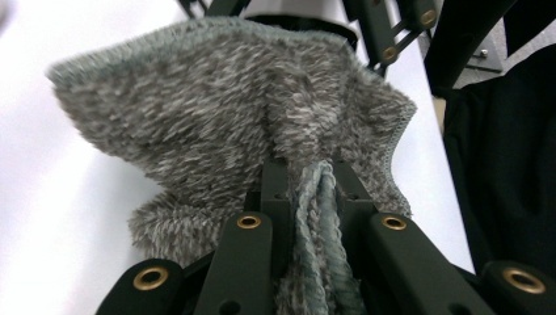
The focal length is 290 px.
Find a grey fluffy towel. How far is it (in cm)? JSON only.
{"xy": [224, 92], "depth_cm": 9.3}
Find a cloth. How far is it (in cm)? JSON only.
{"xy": [501, 110], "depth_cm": 28.3}
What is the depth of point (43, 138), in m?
0.15
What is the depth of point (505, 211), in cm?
21.5
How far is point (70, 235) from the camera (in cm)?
13.2
